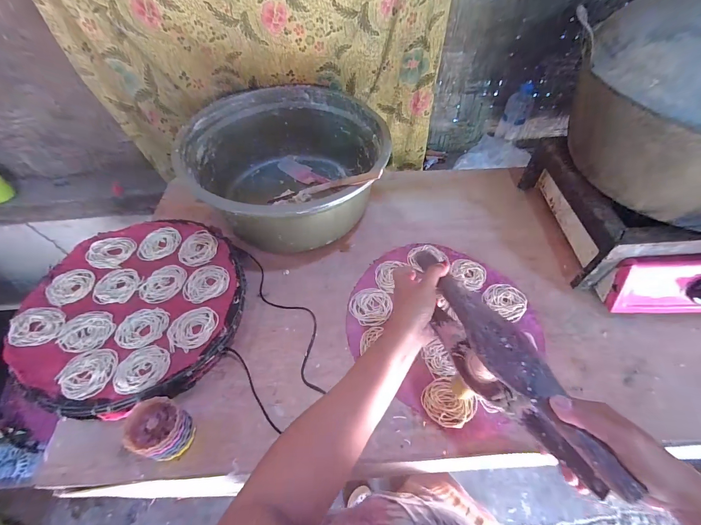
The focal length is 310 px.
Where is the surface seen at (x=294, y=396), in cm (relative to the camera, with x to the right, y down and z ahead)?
(-8.9, 21.2, 49.4)

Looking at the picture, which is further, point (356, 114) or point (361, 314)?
point (356, 114)

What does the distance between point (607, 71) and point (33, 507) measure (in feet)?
6.770

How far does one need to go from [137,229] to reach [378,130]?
0.545 metres

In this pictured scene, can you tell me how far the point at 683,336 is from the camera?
55.1 centimetres

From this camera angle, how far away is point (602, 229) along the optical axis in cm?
52.6

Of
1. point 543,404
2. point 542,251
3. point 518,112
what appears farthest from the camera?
point 518,112

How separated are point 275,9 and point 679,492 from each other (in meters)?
0.874

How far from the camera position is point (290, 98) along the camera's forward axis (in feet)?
2.500

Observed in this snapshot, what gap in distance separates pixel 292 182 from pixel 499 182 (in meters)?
0.542

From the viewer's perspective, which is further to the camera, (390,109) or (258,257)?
(390,109)

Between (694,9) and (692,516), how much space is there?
0.622 meters

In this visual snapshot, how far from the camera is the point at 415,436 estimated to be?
0.467m

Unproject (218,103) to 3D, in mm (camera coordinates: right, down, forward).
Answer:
(-294, -355, 695)

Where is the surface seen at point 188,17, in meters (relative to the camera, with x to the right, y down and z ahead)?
(-0.312, -0.472, 0.601)

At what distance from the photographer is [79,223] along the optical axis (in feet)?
3.372

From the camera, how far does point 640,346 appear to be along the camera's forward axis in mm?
542

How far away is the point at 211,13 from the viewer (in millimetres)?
606

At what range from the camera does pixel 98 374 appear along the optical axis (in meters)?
0.463

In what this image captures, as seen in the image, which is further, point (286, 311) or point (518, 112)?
point (518, 112)

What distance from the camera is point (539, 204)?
74.6 cm

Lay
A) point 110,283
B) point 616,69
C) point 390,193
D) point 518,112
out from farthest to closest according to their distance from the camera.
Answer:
point 518,112, point 390,193, point 110,283, point 616,69

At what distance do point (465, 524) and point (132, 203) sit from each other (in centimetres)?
115.1
